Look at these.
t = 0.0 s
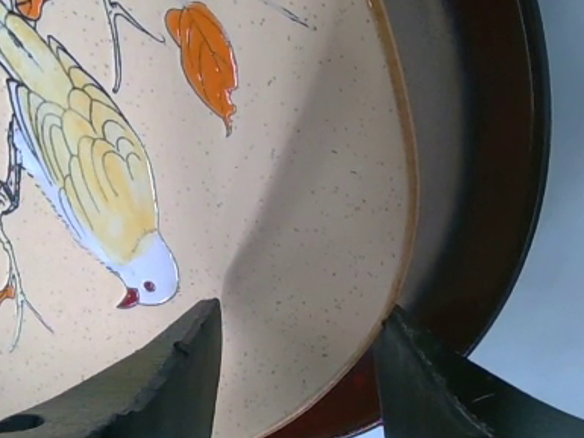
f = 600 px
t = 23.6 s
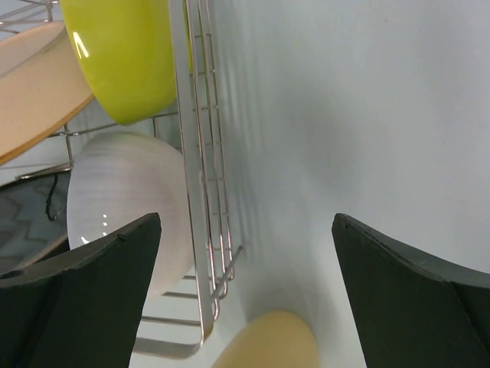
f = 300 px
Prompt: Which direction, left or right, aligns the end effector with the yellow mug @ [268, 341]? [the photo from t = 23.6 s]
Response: Right.

